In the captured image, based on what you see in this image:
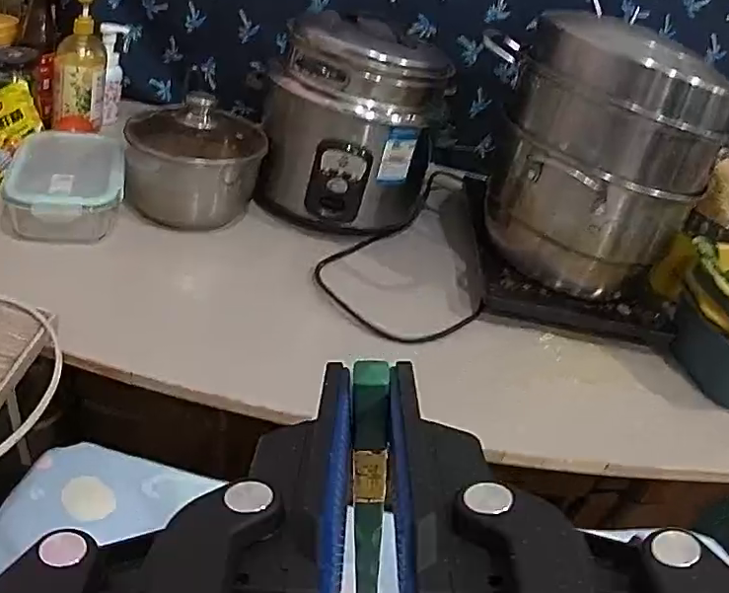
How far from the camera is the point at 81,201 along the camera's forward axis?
61.7cm

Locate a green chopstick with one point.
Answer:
(368, 556)

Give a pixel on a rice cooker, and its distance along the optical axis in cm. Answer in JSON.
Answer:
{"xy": [348, 132], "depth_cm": 71.2}

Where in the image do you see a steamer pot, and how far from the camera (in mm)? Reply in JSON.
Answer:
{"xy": [603, 152], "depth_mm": 624}

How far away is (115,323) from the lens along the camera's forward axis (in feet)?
1.893

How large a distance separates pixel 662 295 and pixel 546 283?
21.5cm

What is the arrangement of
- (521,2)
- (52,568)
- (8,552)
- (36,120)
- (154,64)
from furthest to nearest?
(154,64) → (521,2) → (36,120) → (8,552) → (52,568)

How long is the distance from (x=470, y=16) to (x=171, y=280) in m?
0.616

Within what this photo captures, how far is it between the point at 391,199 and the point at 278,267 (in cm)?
17.9

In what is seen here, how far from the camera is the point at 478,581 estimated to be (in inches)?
2.84

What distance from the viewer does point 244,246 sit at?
0.743m

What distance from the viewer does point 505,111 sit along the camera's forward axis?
2.388ft

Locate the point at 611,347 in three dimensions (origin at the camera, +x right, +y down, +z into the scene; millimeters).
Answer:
(320, 73, 747)

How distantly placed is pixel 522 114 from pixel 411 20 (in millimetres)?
321

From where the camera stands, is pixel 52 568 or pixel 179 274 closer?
pixel 52 568

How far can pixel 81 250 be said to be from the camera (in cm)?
65.3

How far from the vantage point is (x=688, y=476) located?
1.924 feet

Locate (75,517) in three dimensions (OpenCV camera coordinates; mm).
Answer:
(-232, 186, 431)

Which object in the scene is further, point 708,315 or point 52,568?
point 708,315

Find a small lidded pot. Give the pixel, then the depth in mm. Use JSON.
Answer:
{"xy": [195, 162], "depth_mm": 679}

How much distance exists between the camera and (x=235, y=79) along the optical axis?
3.255 ft

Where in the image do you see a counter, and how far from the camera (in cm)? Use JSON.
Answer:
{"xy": [218, 302], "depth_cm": 64.6}
